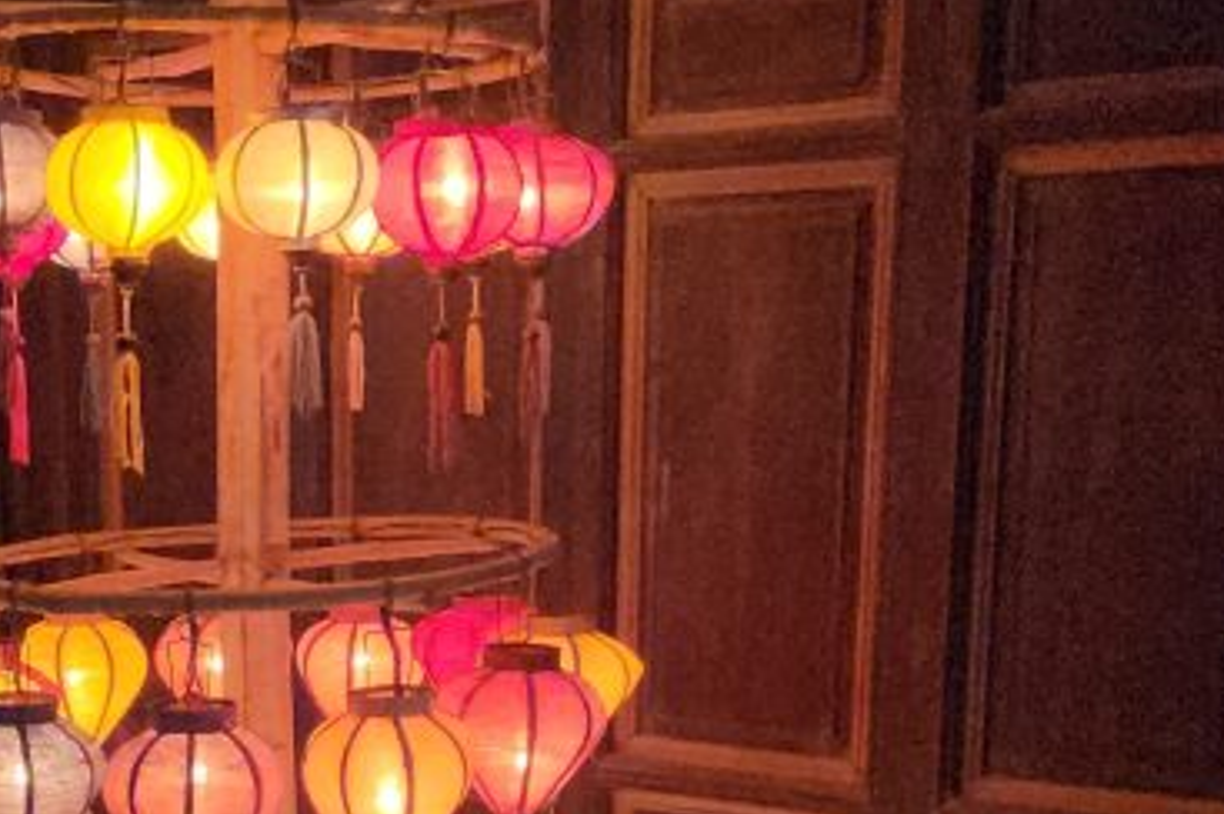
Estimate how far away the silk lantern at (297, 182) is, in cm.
213.5
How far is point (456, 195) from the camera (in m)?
2.227
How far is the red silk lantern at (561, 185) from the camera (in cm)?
229.3
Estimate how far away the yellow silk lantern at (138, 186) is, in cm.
220.7
